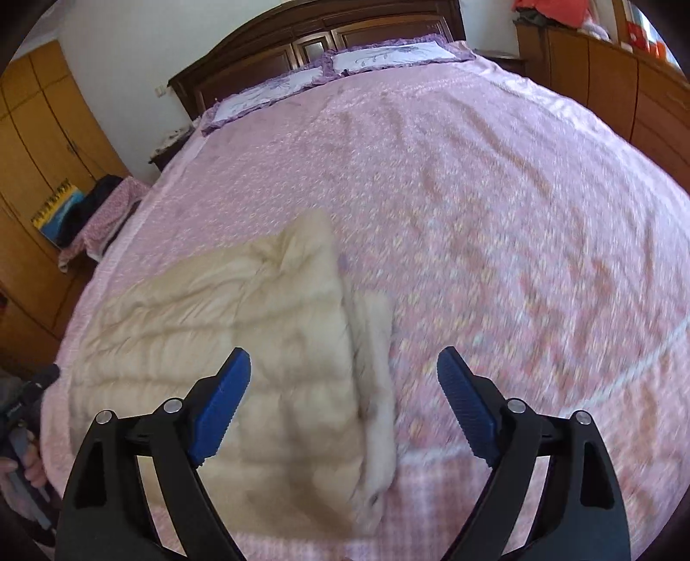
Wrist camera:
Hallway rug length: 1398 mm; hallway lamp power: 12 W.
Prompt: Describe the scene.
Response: A bedroom is seen from above the foot of a large bed with a pink patterned cover and a dark wooden headboard. A cream quilted item lies on the bed near the black gripper. Wooden cabinets stand on both sides of the room.

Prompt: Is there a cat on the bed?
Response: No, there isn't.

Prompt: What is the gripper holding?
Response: Nothing; its jaws are open.

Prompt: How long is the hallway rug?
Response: The hallway rug is 1398 mm long.

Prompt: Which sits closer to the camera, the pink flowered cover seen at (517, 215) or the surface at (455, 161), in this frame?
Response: the pink flowered cover seen at (517, 215)

